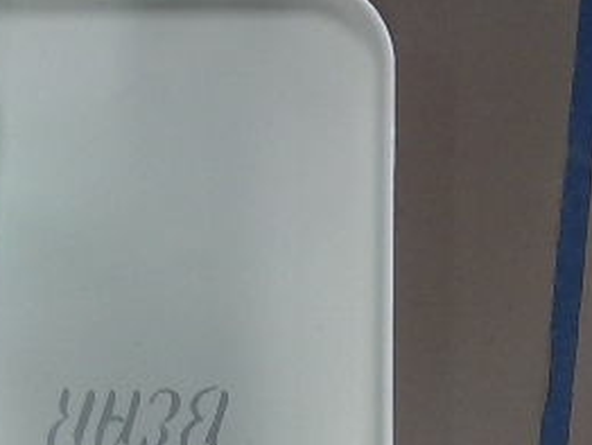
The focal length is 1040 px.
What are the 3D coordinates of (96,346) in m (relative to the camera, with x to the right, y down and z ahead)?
(-0.073, 0.045, 0.382)

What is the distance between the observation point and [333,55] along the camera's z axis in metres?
0.373

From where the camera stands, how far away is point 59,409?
0.383 metres

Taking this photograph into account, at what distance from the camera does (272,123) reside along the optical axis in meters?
0.375

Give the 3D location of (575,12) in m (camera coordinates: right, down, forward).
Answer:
(0.100, -0.076, 0.373)

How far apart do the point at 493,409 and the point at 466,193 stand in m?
0.078

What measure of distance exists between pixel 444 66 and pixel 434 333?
0.096 metres

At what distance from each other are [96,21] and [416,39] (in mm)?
117

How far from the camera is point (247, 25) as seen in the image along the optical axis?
14.74 inches

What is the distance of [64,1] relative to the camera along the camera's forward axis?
376 millimetres

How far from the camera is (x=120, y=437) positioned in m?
0.382

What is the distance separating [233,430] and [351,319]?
0.058m

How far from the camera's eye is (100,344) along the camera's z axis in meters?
0.381

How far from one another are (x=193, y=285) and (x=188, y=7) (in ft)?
0.330

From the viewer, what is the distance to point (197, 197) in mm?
378

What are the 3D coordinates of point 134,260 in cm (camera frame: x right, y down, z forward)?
(-5.9, 1.4, 38.0)

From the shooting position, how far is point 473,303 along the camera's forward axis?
37.7 cm

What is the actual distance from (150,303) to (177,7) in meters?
0.108
